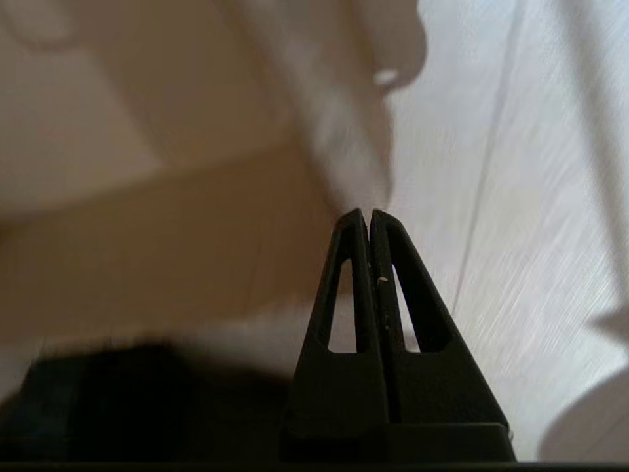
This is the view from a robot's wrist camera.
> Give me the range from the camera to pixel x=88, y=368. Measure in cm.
38.0cm.
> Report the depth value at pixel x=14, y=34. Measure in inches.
9.7in.
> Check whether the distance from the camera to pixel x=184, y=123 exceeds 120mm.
Yep.
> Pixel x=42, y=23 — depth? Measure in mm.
243mm.
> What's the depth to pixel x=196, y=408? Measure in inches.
17.1in.
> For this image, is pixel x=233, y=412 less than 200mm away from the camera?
Nope.
